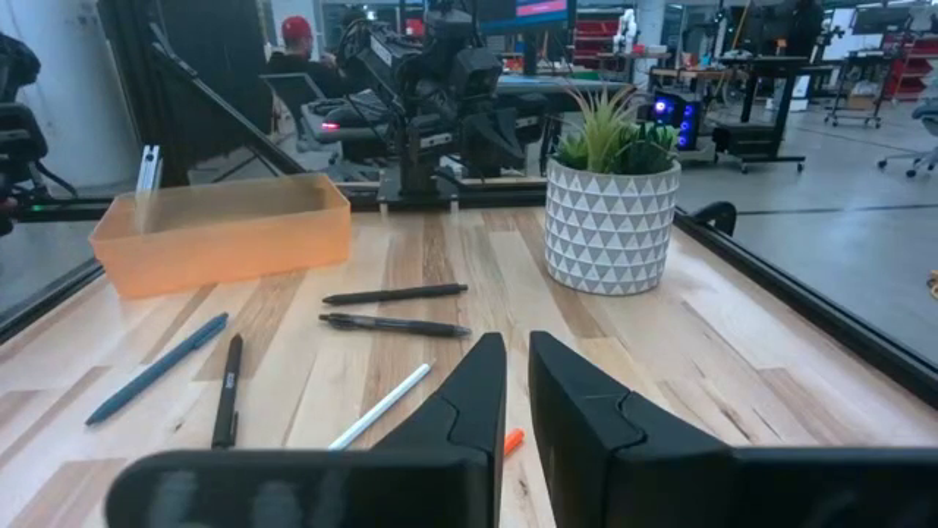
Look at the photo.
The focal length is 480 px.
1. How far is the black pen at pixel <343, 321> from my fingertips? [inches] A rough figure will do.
The black pen at pixel <343, 321> is 14 inches away.
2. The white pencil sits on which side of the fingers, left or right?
I'd say left.
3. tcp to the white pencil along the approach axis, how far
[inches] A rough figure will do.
It's 7 inches.
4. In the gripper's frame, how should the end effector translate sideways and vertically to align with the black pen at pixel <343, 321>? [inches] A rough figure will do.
To line the gripper up with the black pen at pixel <343, 321> in its own frame, it should move 5 inches to the left and 6 inches down.
